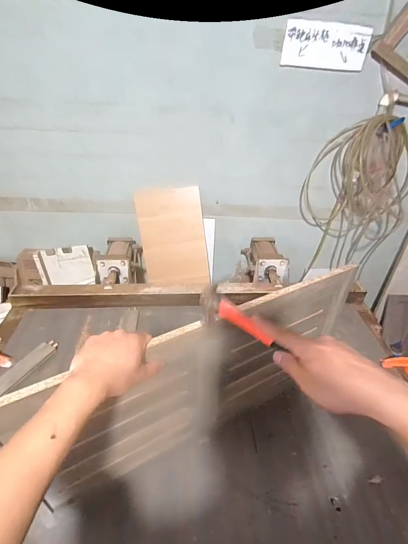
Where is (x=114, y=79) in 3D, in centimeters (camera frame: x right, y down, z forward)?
(-35.4, -76.6, 115.1)

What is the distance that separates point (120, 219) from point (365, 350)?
125.6 cm

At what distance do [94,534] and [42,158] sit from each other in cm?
135.5

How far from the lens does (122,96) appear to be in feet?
3.924

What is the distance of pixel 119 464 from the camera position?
1.925 ft

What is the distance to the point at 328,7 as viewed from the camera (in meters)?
0.899

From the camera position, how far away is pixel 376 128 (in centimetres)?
108.0

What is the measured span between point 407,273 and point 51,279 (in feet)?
6.043

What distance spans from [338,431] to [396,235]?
1.140 meters

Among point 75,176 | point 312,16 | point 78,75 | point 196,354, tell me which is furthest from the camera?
point 75,176

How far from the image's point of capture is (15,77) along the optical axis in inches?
43.91

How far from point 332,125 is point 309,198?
12.45 inches

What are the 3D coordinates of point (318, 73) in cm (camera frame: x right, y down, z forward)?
(40.8, -71.0, 103.5)

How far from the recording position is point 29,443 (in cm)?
28.1

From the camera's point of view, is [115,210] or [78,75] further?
[115,210]

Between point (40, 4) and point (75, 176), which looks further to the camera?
point (75, 176)

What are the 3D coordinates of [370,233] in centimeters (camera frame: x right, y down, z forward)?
(82.5, -19.3, 143.0)

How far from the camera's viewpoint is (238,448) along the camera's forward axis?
0.660m

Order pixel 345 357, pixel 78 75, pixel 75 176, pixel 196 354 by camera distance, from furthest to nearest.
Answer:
pixel 75 176, pixel 78 75, pixel 196 354, pixel 345 357

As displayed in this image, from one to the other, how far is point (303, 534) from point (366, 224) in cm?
122.5

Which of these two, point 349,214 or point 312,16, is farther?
point 349,214

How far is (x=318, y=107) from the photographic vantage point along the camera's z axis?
112.4cm

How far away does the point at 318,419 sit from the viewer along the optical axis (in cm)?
74.2
